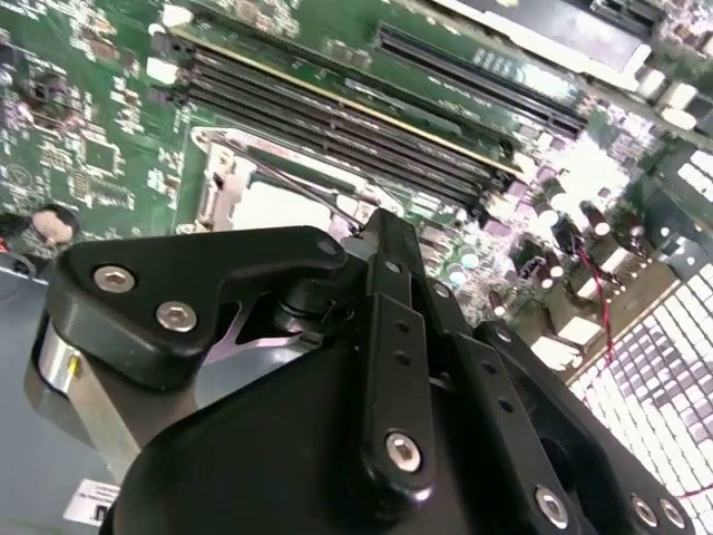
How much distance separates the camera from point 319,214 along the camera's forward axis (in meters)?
0.210

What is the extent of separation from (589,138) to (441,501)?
0.565 feet

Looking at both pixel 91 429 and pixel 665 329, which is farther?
pixel 665 329

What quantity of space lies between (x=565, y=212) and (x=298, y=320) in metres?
0.154

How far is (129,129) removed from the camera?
199mm

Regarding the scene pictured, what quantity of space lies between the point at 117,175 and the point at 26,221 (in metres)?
0.066

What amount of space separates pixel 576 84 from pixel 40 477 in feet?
0.793

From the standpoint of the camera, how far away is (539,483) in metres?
0.067

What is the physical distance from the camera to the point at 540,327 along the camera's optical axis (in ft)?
0.730

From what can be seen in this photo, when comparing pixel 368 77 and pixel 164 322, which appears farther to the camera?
pixel 368 77

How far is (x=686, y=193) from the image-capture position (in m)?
0.172

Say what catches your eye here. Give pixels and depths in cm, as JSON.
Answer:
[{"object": "green motherboard", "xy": [90, 124], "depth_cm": 19.9}, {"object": "pale cpu", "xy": [280, 205], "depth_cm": 20.8}]

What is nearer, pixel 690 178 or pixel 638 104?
pixel 638 104

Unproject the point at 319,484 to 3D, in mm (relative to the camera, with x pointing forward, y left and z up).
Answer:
(61, 5, -30)

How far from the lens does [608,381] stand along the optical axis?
7.94 inches

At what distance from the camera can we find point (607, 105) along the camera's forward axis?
17.7 centimetres

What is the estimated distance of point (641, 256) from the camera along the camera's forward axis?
200mm

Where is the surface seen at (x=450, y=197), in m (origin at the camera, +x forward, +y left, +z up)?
(0.203, -0.044, 0.031)
